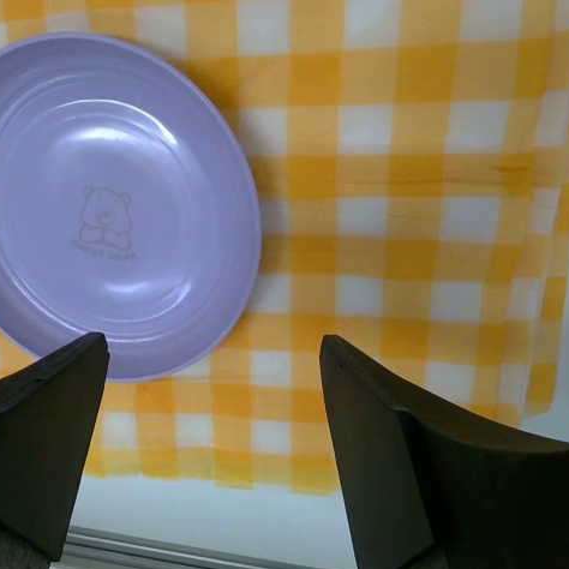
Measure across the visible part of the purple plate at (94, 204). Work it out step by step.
Physical size ≈ 19.5 cm
Edge pixels: (16, 44), (178, 369)
Size in the image = √((178 − 16)² + (369 − 44)²) = 363 px
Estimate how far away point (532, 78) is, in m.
0.21
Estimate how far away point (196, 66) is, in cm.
24.2
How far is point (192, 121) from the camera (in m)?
0.24
